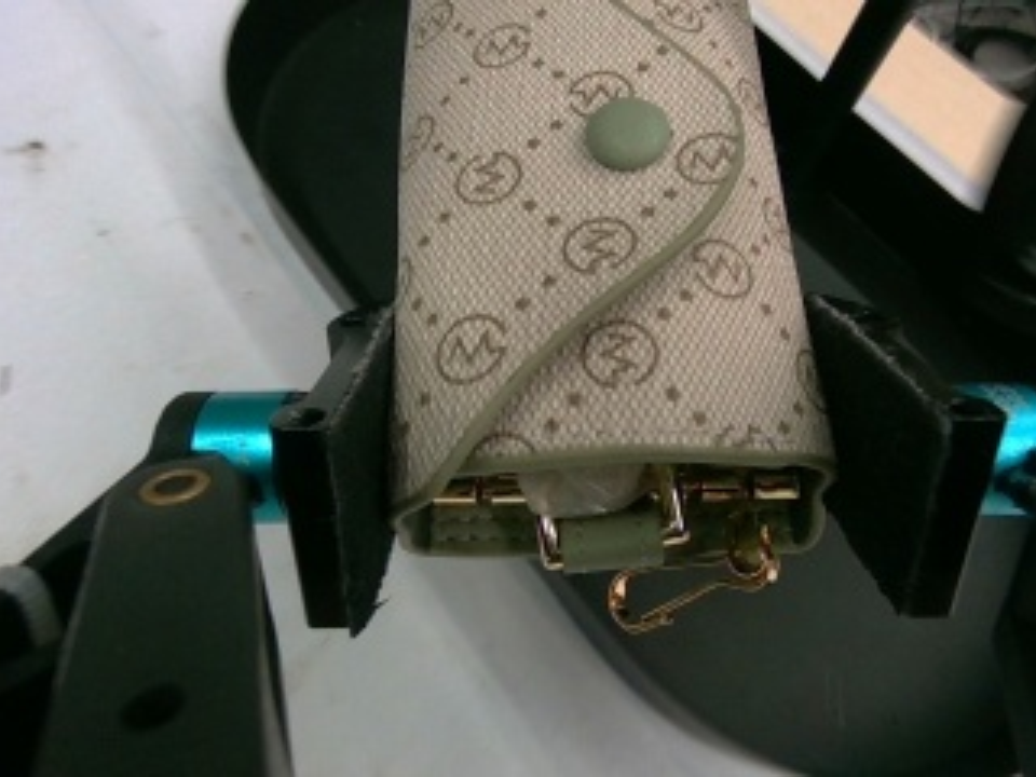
<question>Judging by the image, which way, down or up, should the green snap button near x=629, y=131 go to reach the key pouch near x=600, y=276?
[A] down [B] up</question>
<answer>[A] down</answer>
<question>Is a gripper opening of 27 millimeters wide enough to fit around the green snap button near x=629, y=131?
[A] No [B] Yes</question>
<answer>[B] Yes</answer>
